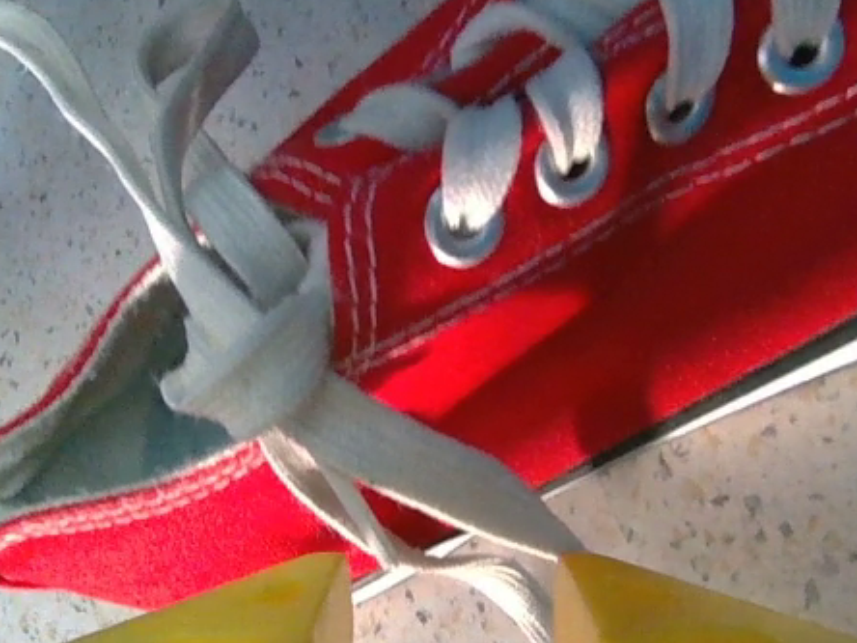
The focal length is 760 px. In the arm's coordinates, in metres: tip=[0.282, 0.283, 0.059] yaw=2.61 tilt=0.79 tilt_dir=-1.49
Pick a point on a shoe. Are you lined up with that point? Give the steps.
Shoe: pixel (715, 139)
Spot straight below the gripper: (591, 542)
Gap right in the image ≈ 0.033 m
Gap up in the image ≈ 0.054 m
Image right, in the arm's axes = (cos(yaw), sin(yaw)) = (cos(2.61), sin(2.61)) = (-0.862, 0.507)
Image up, in the arm's axes = (-sin(yaw), cos(yaw)) = (-0.507, -0.862)
Move = gap right × image right + gap up × image up = 0.033 × (-0.862, 0.507) + 0.054 × (-0.507, -0.862) = (-0.056, -0.030) m
New position = tip + move = (0.282, 0.283) + (-0.056, -0.030) = (0.226, 0.253) m
Length of the move = √((-0.056)² + (-0.030)²) = 0.064 m
Lined up (within 0.02 m)? 0.064 ≥ 0.02, so no
